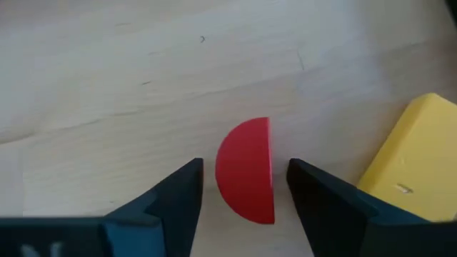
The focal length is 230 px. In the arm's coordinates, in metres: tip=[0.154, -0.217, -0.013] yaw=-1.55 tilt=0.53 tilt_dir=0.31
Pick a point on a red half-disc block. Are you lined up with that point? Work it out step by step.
Red half-disc block: at (245, 171)
Where the gripper would land: (249, 165)
Gap right in the image ≈ 0.000 m
Gap up in the image ≈ -0.002 m
Image right, in the arm's axes = (cos(yaw), sin(yaw)) = (cos(-1.55), sin(-1.55)) = (0.021, -1.000)
Image up, in the arm's axes = (-sin(yaw), cos(yaw)) = (1.000, 0.021)
Move = gap right · image right + gap up · image up = 0.000 · (0.021, -1.000) + (-0.002) · (1.000, 0.021) = (-0.002, 0.000) m
New position = tip + move = (0.154, -0.217) + (-0.002, 0.000) = (0.152, -0.217) m
Distance to move = √((-0.002)² + 0.000²) = 0.002 m
Lined up (within 0.02 m)? 0.002 < 0.02, so yes
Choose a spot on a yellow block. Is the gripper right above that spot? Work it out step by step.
Yellow block: at (413, 157)
Where the gripper would land: (249, 165)
Gap right in the image ≈ 0.064 m
Gap up in the image ≈ 0.004 m
Image right, in the arm's axes = (cos(yaw), sin(yaw)) = (cos(-1.55), sin(-1.55)) = (0.021, -1.000)
Image up, in the arm's axes = (-sin(yaw), cos(yaw)) = (1.000, 0.021)
Move = gap right · image right + gap up · image up = 0.064 · (0.021, -1.000) + 0.004 · (1.000, 0.021) = (0.005, -0.064) m
New position = tip + move = (0.154, -0.217) + (0.005, -0.064) = (0.159, -0.281) m
Distance to move = √(0.005² + (-0.064)²) = 0.064 m
Lined up (within 0.02 m)? 0.064 ≥ 0.02, so no
